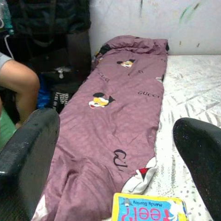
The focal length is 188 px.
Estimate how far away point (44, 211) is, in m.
0.384
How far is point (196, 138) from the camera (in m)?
0.081
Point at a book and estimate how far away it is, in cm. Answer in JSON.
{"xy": [149, 210], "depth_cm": 42.4}
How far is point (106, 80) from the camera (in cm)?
101.5
